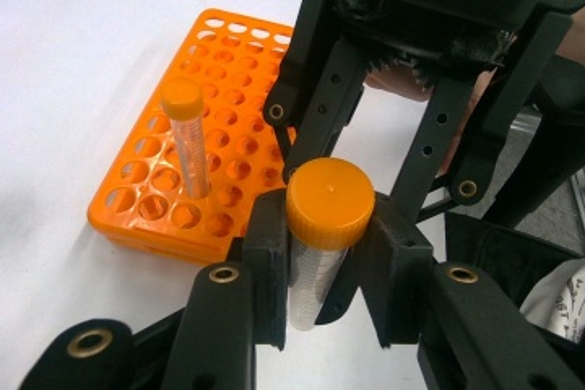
<question>Please determine how far apart the orange cap at (330, 194) and the orange rack at (143, 213) are. Report lengths in mm. Digits only.</question>
<answer>179</answer>
<question>Tell me which of the orange cap at (330, 194) and the orange rack sits nearer to the lens.</question>
<answer>orange cap</answer>
<question>Quick check: the orange cap at (330, 194) wider than 43 millimeters? True or false?</question>
<answer>false</answer>
